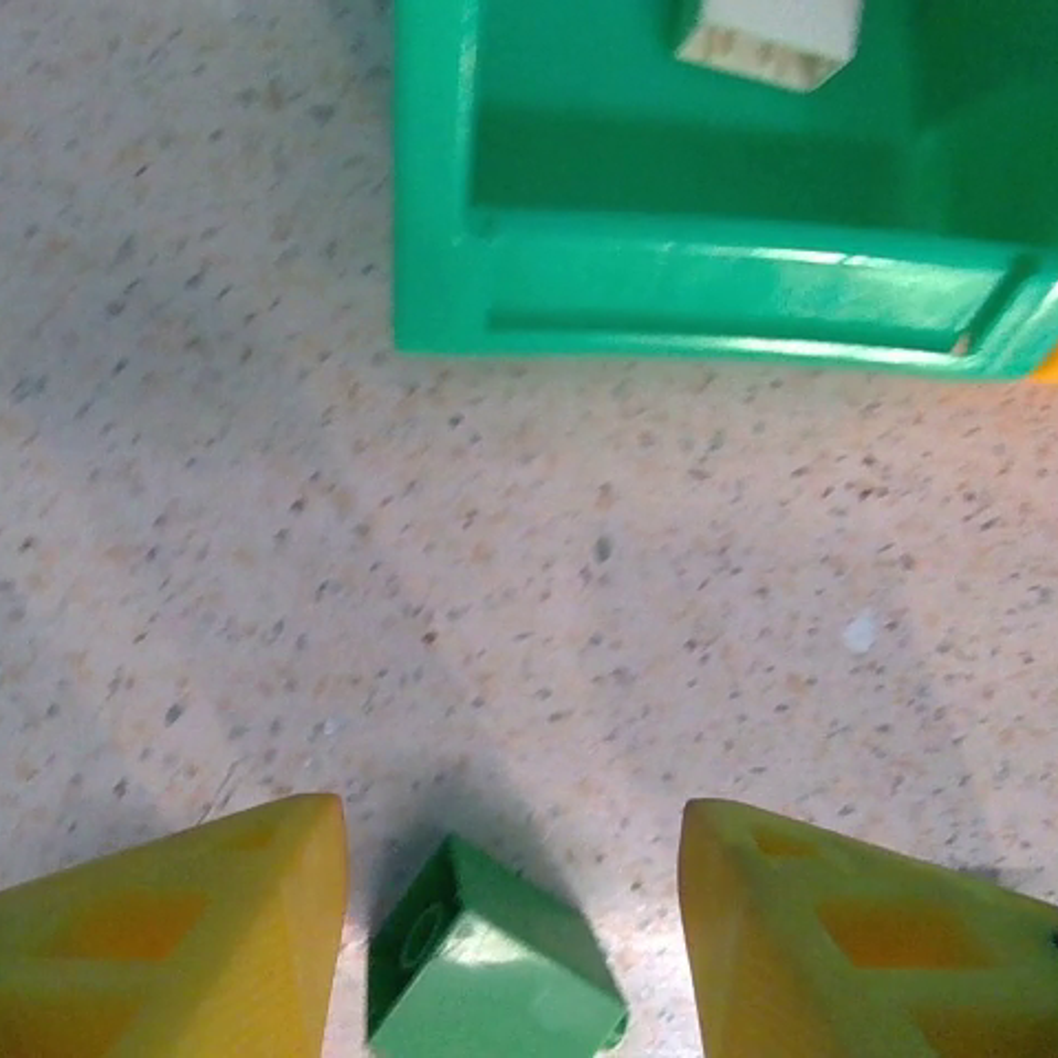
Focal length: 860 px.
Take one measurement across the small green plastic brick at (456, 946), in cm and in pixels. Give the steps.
Real span ≈ 4.7 cm
Edges: (371, 946), (598, 946)
Apparent span = 598 − 371 = 227 px
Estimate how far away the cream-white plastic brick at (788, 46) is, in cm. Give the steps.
Real span ≈ 3.4 cm
Edges: (679, 46), (856, 46)
Apparent span = 856 − 679 = 177 px
Distance from the camera = focal length × real span ÷ apparent span = 860 × 3.4 ÷ 177 = 16.5 cm
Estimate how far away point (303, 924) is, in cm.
7.6
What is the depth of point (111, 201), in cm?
16.6
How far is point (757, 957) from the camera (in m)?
0.07
